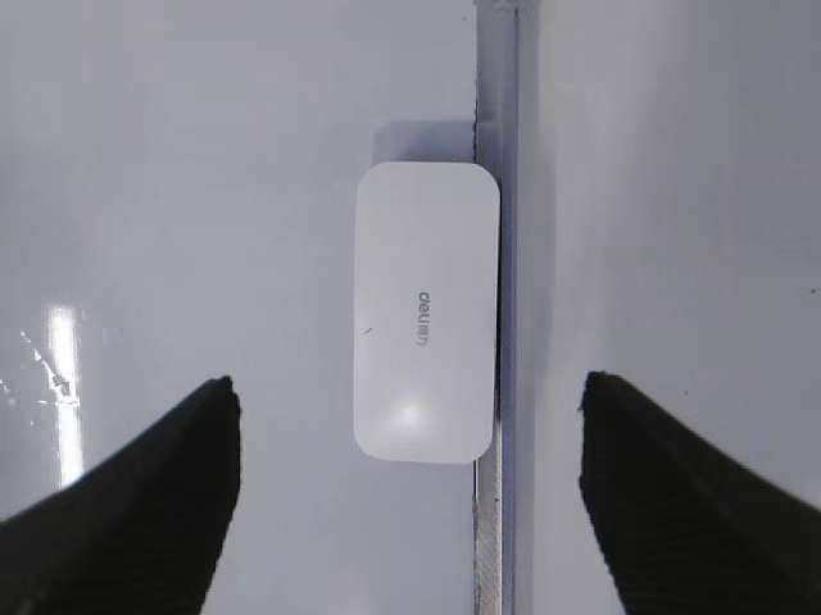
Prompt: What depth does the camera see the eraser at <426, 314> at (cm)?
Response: 26.6

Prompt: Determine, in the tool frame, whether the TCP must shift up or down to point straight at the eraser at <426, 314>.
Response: down

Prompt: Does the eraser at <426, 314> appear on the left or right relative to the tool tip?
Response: right

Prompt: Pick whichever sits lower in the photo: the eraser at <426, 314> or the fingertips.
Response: the fingertips

